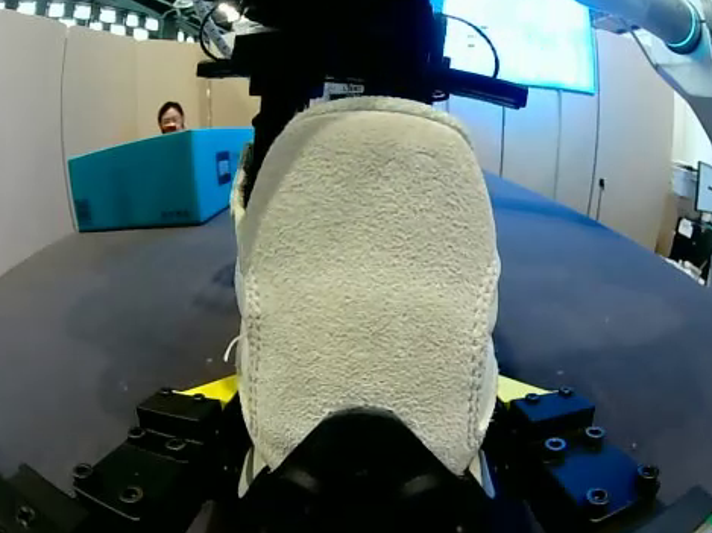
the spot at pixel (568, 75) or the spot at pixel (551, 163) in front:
the spot at pixel (568, 75)
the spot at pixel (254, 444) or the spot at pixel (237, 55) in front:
the spot at pixel (254, 444)
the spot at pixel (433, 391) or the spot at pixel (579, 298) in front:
the spot at pixel (433, 391)
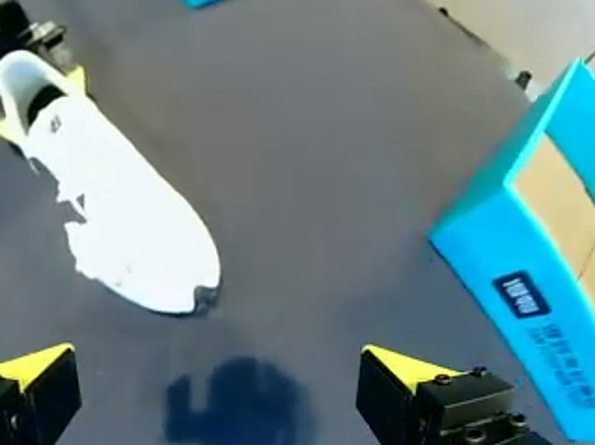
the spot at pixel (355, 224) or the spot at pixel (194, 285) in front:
the spot at pixel (194, 285)
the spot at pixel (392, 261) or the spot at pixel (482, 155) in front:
the spot at pixel (392, 261)
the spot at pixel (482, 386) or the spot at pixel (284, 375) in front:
the spot at pixel (482, 386)
